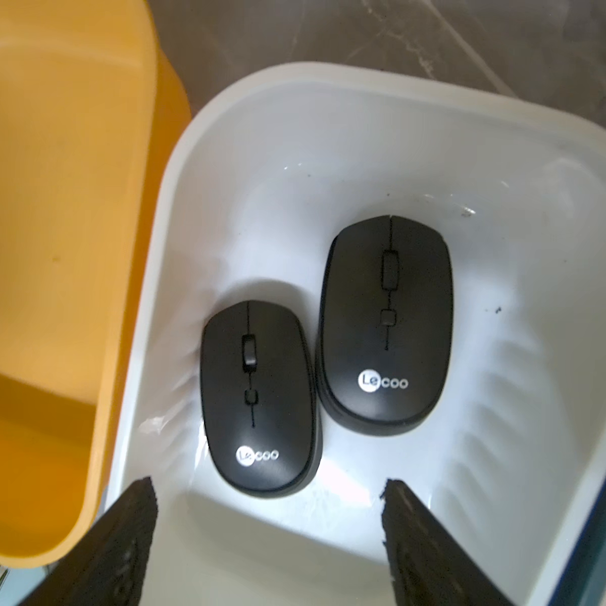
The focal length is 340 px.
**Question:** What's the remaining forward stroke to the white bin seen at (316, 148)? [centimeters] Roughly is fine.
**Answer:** 10 centimeters.

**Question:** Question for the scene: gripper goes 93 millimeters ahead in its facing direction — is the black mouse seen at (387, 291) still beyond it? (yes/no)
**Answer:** no

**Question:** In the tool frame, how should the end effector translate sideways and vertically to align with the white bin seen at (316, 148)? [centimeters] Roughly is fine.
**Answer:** Aligning the claw with the white bin seen at (316, 148) in the end effector's frame takes 2 centimeters right and 8 centimeters up.

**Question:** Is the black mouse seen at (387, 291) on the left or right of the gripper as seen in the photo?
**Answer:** The black mouse seen at (387, 291)? right.

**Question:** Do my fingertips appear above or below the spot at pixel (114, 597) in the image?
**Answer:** In the image, the fingertips are above the spot at pixel (114, 597).

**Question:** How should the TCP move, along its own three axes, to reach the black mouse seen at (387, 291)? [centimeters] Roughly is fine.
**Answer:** It's 5 centimeters right, 3 centimeters up and 6 centimeters forward in the gripper's frame.

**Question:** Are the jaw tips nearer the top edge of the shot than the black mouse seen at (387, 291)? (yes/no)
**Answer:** No.

